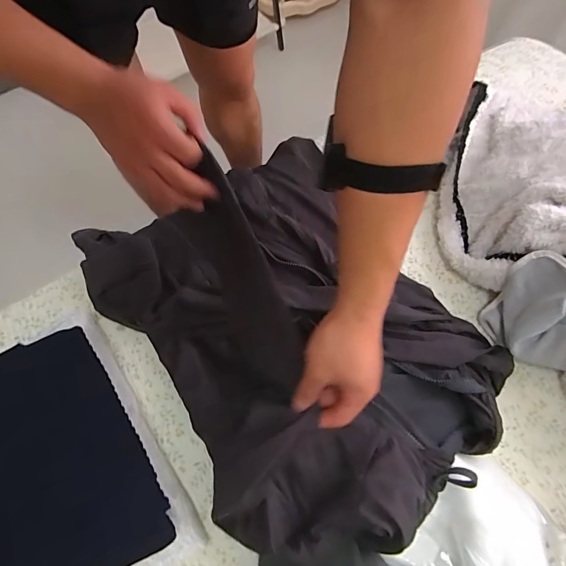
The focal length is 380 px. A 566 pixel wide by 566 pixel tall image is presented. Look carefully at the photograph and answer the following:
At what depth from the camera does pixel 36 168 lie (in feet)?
4.387

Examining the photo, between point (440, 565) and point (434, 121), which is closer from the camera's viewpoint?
point (434, 121)

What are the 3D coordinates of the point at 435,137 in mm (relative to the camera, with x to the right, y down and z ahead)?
(103, -99, 257)

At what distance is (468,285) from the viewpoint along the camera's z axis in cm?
55.3

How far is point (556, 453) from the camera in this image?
19.09 inches

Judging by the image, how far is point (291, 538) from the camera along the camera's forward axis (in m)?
0.382

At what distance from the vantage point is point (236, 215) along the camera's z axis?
407 millimetres

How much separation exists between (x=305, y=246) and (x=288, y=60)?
111.8cm

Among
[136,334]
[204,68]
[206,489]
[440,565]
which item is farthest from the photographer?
[204,68]

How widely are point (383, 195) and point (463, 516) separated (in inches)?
12.96

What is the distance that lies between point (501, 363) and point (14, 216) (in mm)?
1484

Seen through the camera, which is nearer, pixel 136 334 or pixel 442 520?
pixel 442 520

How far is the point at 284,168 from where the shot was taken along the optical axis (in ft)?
2.005

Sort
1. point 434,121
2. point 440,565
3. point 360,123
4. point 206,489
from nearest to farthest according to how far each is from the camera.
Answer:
1. point 434,121
2. point 360,123
3. point 440,565
4. point 206,489

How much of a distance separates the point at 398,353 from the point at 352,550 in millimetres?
215

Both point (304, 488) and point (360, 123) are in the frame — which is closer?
point (360, 123)

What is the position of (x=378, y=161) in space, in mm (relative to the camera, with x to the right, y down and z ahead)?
(70, -89, 278)

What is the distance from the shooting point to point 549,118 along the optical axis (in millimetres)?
523

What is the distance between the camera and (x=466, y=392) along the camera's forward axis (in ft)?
1.442

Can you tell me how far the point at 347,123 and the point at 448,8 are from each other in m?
0.090

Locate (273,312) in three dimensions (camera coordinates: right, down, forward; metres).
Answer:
(-0.010, 0.030, 0.392)

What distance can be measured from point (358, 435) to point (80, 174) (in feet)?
4.621

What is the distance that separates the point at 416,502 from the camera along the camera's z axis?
0.363 m
